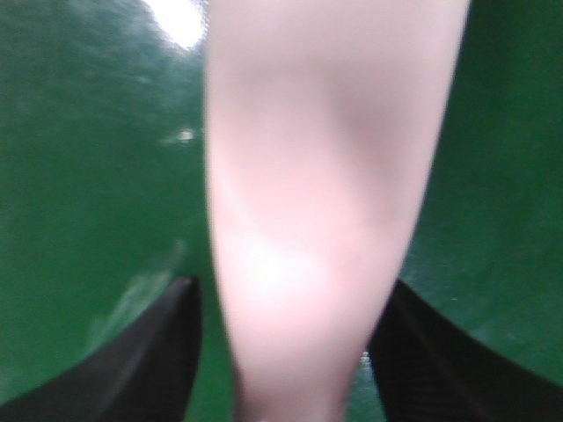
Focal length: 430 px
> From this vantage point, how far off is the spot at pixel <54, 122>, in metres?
0.136 m.
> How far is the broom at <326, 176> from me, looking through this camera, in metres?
0.079 m.
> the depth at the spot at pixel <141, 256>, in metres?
0.152 m.
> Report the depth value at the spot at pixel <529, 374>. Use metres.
0.070 m.
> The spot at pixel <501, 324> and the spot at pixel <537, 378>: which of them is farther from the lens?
The spot at pixel <501, 324>.
